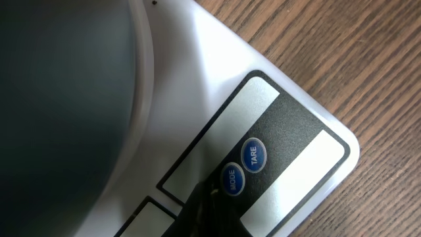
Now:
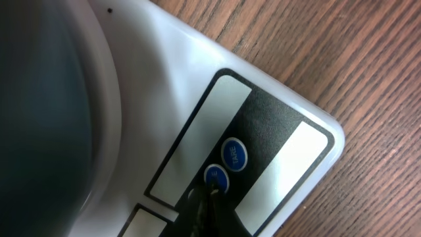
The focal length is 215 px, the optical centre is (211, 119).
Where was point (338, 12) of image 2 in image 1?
[359, 37]
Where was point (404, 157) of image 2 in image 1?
[410, 178]
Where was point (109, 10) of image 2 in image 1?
[154, 2]
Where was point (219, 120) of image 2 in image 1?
[244, 119]
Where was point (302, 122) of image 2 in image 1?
[323, 131]
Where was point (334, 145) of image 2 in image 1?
[349, 157]
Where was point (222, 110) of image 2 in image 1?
[249, 109]
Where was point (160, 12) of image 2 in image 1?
[201, 11]
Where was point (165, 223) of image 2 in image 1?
[173, 220]
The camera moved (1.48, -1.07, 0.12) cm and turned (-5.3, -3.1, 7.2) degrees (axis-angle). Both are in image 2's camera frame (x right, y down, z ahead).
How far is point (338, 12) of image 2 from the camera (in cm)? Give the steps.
Same point in image 1: (359, 37)
Lens distortion: small
Corrected for the turn = (359, 37) rotated by (5.3, 3.1, -7.2) degrees = (370, -11)
Shift in x = 370 − 338 = 32 px
Pixels from centre = 370 − 211 = 159 px
Depth = (focal length × move right − pixels from centre × move ahead) / shift = (215 × 1.48 − 159 × 0.12) / 32 = (318.2 − 19.08) / 32 = 299.12 / 32 = 9.3 cm
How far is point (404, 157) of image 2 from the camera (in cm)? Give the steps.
Same point in image 1: (410, 178)
Lens distortion: small
Corrected for the turn = (410, 178) rotated by (5.3, 3.1, -7.2) degrees = (434, 133)
Shift in x = 434 − 404 = 30 px
Pixels from centre = 434 − 211 = 223 px
Depth = (focal length × move right − pixels from centre × move ahead) / shift = (215 × 1.48 − 223 × 0.12) / 30 = (318.2 − 26.76) / 30 = 291.44 / 30 = 9.7 cm
